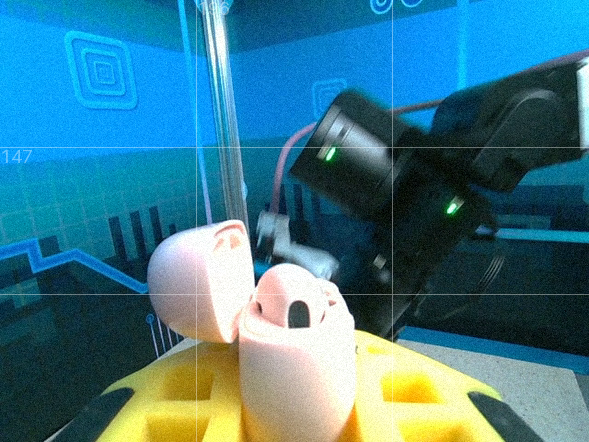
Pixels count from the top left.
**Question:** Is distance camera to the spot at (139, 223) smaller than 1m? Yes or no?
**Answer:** yes

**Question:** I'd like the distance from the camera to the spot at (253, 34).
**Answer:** 0.770m

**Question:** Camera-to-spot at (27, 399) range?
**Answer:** 0.508m

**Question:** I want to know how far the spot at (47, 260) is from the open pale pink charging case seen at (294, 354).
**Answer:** 0.599m

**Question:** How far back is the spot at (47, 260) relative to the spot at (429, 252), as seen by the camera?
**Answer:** 0.302m

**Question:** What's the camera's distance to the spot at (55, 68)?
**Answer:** 0.528m

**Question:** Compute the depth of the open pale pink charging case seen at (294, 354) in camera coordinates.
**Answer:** 0.056m

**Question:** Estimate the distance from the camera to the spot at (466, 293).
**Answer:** 0.692m

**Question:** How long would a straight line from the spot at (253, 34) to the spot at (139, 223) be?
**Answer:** 0.466m

